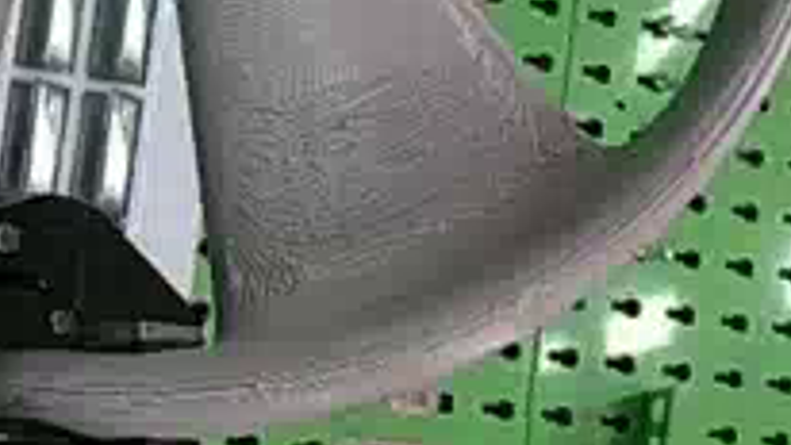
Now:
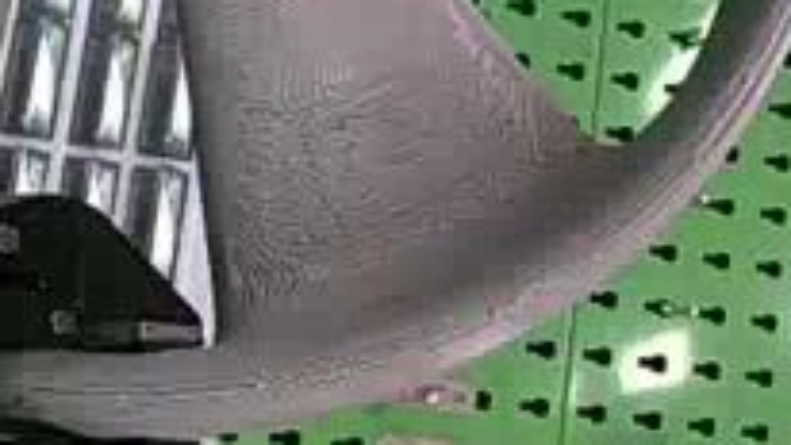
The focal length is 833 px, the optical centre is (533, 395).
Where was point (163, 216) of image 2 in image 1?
[114, 143]
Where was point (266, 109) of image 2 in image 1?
moved
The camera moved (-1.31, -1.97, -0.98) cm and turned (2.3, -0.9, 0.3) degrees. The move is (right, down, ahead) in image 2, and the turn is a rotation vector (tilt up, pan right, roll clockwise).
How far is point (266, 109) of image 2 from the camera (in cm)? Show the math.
Match in image 1: it moved, so can't triangulate
Depth by eye ~ 14.3 cm
